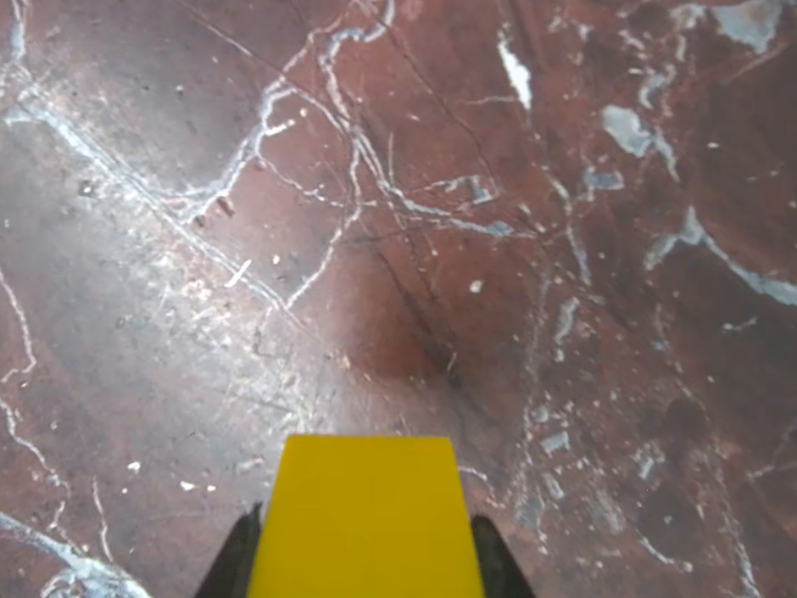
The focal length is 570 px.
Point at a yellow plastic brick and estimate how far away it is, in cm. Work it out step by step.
Position in the image: (365, 581)
Edges: (250, 585), (481, 585)
Apparent size = 481 - 250 = 231 px
Physical size ~ 3.1 cm
Distance from the camera = focal length * physical size / apparent size = 570 * 3.1 / 231 = 7.6 cm
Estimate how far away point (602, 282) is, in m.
0.137
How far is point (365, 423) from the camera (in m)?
0.149
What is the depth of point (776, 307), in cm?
13.5
